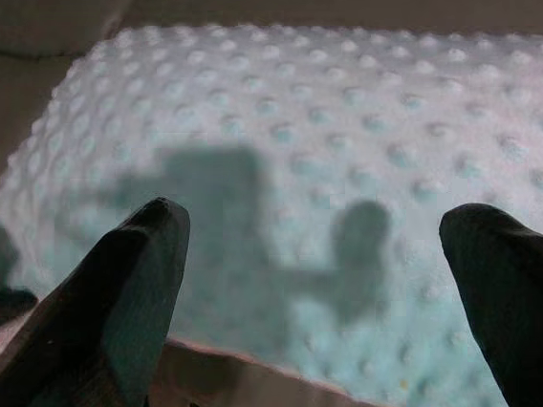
### What's the camera's distance to the pillow at (359,157)? Say it as you would aloud.
sixteen centimetres

### What's the camera's distance to point (454,180)? Say it as you would aloud.
fifteen centimetres

### What's the camera's distance to point (359,368)? Say it as you would aloud.
seventeen centimetres

### What's the camera's distance to point (340,357)? Say it as you would aloud.
seventeen centimetres

### What's the camera's distance to point (537,219)? Say it as you would aloud.
fourteen centimetres

### What's the camera's distance to point (113,364)? Say it as you would aloud.
six centimetres

### Does the camera see point (391,243) at a greater distance than point (272,353)?
nope

### How long would a straight line from the pillow at (359,157) to point (537,219) be? Say it as you would aloud.
seven centimetres

